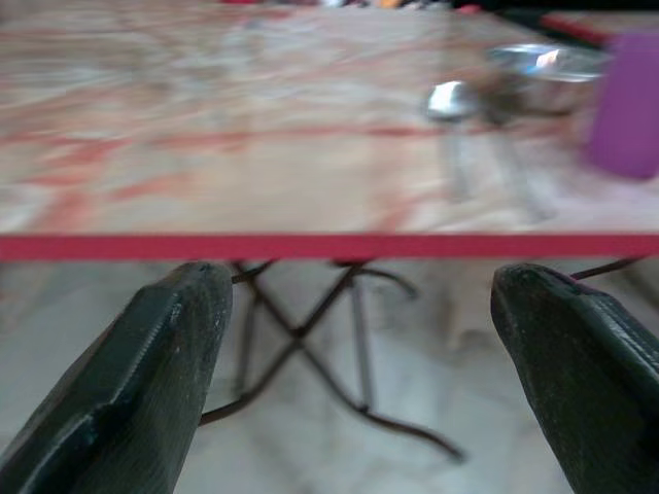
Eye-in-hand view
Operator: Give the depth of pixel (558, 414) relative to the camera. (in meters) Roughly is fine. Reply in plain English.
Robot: Measured from the camera, pixel (558, 414) is 0.08 m away.
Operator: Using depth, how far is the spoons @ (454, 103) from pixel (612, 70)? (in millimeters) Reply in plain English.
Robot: The distance separating the spoons @ (454, 103) and pixel (612, 70) is roughly 122 mm.
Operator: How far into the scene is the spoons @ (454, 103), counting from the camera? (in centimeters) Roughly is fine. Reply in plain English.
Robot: From where the picture was taken, the spoons @ (454, 103) is about 37 cm away.
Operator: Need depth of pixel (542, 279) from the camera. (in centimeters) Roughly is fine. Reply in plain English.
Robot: Pixel (542, 279) appears at a camera distance of 8 cm.
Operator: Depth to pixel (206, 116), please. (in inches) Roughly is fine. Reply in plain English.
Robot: From where the picture was taken, pixel (206, 116) is about 14 in away.
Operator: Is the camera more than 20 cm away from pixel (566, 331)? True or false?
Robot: False.
